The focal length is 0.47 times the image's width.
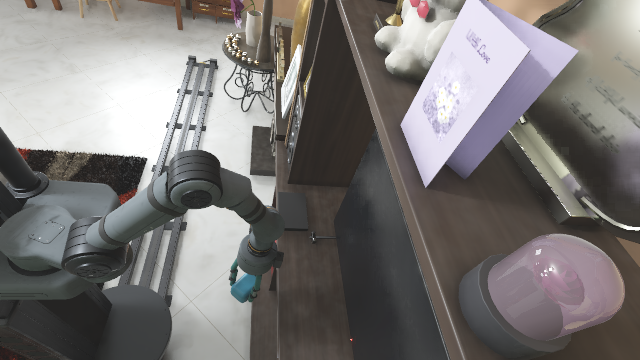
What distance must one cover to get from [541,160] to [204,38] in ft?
12.175

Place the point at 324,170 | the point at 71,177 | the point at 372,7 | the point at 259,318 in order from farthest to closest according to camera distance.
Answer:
the point at 71,177 → the point at 259,318 → the point at 324,170 → the point at 372,7

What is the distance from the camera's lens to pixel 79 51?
9.299 ft

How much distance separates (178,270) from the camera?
1.782 m

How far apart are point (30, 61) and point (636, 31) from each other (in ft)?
12.101

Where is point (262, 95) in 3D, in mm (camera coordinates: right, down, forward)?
(-533, -784, 2884)

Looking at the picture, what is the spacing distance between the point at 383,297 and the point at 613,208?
19.99 inches

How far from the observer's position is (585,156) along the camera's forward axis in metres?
0.414

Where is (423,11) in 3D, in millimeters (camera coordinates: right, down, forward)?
(170, -277, 511)

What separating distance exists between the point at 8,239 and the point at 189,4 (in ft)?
12.813

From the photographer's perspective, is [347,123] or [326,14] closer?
[326,14]

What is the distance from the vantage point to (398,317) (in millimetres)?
691

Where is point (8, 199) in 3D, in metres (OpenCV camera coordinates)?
(-0.747, 0.047, 0.745)

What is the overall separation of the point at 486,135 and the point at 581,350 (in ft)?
0.793

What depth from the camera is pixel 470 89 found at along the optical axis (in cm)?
33.2

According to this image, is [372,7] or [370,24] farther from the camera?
[372,7]

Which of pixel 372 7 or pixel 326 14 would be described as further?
pixel 326 14

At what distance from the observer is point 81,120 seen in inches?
91.67

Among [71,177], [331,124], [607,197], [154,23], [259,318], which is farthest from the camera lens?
[154,23]

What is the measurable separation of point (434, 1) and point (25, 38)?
12.322ft

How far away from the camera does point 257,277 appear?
0.836 m

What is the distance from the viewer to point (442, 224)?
0.370m

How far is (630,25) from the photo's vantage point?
0.374 meters
